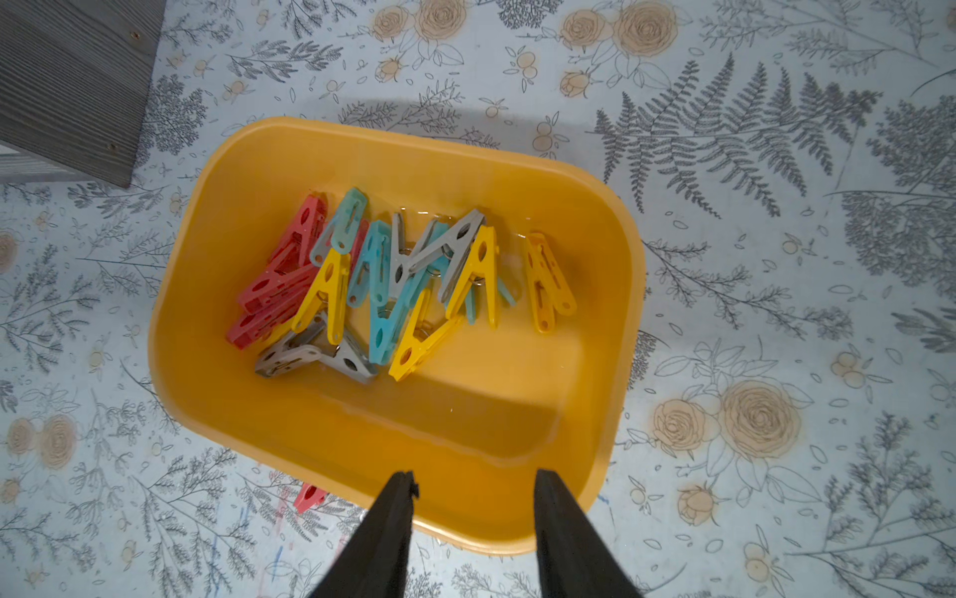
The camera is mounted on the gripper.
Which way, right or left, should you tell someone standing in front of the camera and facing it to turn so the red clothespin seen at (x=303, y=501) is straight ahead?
Right
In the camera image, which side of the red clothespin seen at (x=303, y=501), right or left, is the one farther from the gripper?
Left
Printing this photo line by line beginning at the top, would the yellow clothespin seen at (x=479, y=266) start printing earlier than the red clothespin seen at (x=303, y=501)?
Yes
